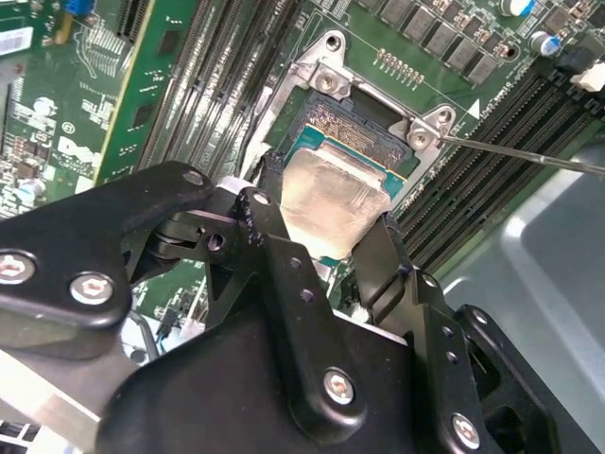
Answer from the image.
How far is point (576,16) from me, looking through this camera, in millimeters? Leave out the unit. 136
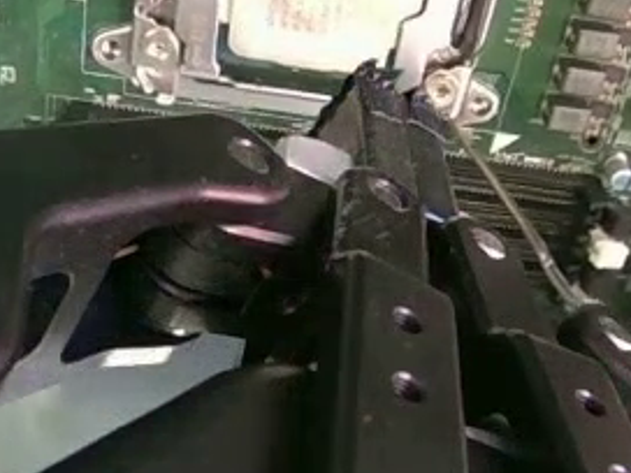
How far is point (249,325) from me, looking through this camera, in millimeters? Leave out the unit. 113
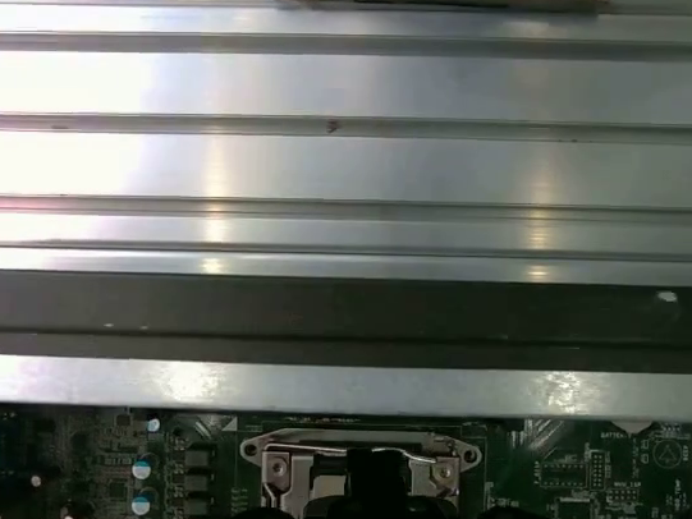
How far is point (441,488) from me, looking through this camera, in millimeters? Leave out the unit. 207
